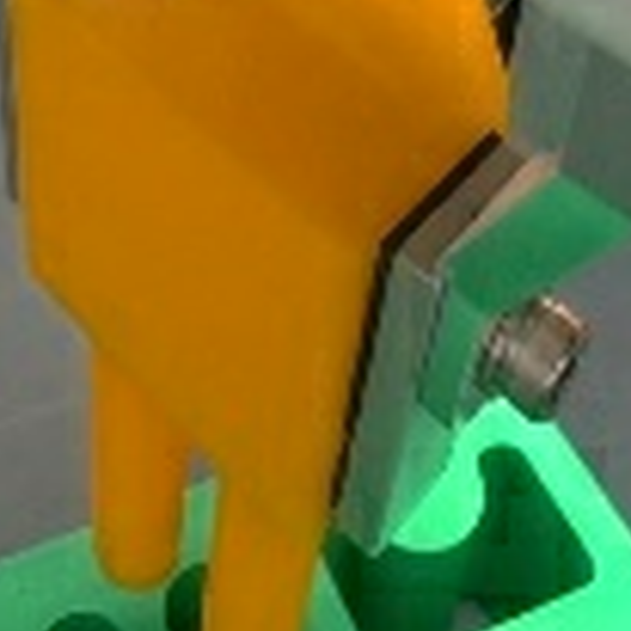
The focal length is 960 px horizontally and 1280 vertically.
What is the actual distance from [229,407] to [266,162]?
0.031 metres

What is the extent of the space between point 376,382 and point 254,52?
0.038 metres

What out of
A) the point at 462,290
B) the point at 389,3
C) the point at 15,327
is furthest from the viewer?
the point at 15,327

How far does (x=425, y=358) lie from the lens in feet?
0.404

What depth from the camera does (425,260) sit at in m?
0.118

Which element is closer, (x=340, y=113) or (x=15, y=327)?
(x=340, y=113)

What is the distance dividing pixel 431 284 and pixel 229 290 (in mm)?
30

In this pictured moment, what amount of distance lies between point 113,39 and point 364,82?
0.112 ft

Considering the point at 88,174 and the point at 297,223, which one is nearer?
the point at 297,223

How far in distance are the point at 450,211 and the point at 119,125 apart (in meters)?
0.047

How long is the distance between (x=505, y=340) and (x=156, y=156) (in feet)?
0.165

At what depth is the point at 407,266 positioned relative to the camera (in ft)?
0.391

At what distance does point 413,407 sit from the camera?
12.7 centimetres

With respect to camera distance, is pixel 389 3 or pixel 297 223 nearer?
pixel 297 223

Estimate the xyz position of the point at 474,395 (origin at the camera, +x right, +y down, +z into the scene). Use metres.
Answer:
(0.019, 0.007, 0.120)

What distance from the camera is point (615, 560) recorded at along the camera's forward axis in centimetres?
24.4

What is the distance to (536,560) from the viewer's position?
10.42 inches

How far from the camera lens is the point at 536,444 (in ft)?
0.870

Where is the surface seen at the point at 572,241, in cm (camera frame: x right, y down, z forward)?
(2.6, -0.5, 10.9)

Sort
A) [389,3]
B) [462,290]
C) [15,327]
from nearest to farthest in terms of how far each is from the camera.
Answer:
[462,290]
[389,3]
[15,327]

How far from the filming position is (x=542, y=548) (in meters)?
0.262

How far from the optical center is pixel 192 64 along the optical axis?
133mm

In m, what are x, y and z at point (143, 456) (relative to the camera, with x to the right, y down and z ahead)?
(-0.031, 0.019, 0.172)
